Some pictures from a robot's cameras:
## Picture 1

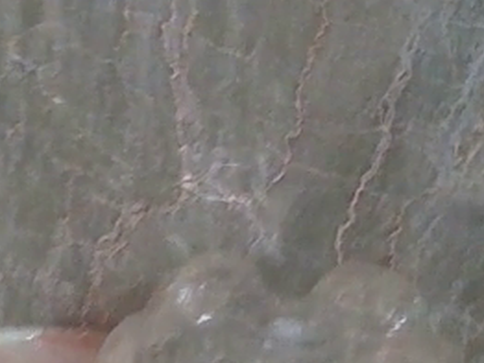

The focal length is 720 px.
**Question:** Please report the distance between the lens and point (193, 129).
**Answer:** 15.1 cm

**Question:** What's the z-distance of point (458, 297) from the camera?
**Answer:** 11.9 cm

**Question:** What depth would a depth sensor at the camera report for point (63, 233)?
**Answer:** 18.2 cm

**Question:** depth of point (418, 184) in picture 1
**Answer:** 12.2 cm

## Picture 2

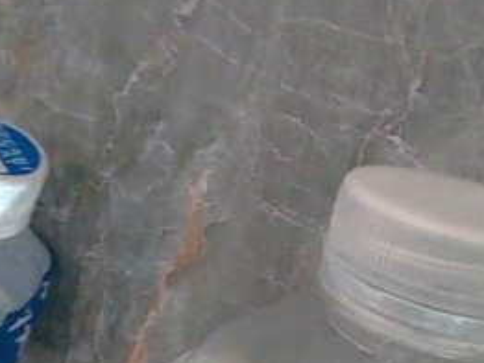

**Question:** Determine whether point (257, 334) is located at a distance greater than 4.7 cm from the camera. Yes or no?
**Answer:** Yes

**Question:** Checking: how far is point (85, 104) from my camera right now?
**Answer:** 23.2 cm

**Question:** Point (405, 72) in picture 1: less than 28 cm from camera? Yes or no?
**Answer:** Yes

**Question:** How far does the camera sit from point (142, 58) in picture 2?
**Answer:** 21.5 cm

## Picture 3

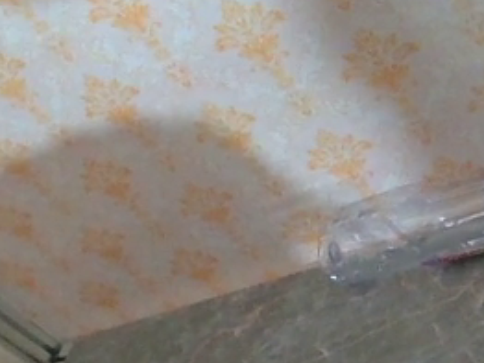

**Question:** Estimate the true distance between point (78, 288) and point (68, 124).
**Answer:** 24.0 cm

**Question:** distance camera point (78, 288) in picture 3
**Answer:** 81.0 cm

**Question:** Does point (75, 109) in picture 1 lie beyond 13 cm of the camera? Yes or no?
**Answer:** Yes

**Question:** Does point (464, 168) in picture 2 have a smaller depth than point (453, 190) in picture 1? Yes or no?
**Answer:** No

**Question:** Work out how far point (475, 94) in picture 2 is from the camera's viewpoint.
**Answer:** 15.6 cm

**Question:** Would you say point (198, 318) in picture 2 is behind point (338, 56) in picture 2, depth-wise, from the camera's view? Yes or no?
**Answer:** Yes

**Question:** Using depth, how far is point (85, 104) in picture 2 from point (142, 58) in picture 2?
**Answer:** 2.8 cm

